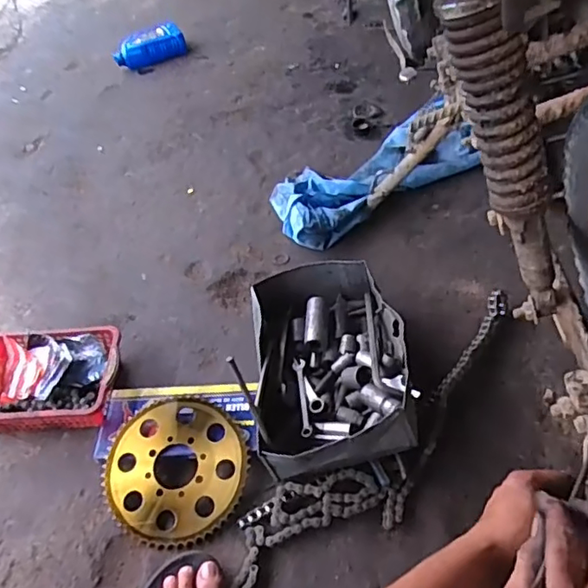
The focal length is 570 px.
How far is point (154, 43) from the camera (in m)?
1.623
